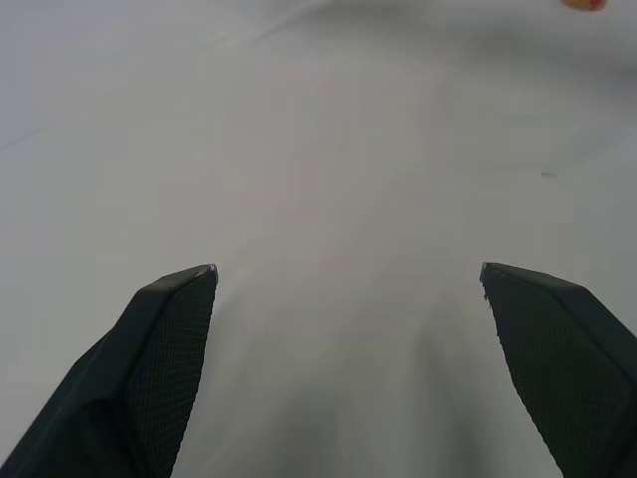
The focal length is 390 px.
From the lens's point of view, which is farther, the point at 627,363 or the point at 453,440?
the point at 453,440

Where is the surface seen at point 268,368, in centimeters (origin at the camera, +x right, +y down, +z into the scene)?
(-1.6, 4.2, 12.9)

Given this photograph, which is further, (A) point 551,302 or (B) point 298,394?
(B) point 298,394

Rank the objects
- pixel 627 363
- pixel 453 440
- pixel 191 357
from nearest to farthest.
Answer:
pixel 627 363 < pixel 191 357 < pixel 453 440

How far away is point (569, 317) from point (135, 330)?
0.074 meters

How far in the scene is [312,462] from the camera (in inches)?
4.54

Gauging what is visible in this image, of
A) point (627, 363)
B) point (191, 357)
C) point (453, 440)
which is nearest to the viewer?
point (627, 363)

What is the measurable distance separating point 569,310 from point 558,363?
0.033 ft

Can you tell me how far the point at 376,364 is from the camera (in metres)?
0.139

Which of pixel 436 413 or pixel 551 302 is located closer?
pixel 551 302

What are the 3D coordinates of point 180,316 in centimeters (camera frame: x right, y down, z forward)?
(-2.7, 1.5, 7.6)

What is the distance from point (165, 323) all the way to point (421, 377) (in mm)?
97

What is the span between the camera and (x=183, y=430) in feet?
0.246

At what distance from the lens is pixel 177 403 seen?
7.2 cm

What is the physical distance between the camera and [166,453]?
0.220ft

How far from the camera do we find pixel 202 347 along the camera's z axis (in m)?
0.089

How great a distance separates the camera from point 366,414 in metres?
0.129

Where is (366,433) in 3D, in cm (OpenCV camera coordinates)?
(1.6, 6.2, 12.5)

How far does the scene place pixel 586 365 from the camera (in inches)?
2.47

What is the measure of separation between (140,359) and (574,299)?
76 millimetres

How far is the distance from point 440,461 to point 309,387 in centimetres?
4.6

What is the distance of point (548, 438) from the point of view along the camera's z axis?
0.240 ft
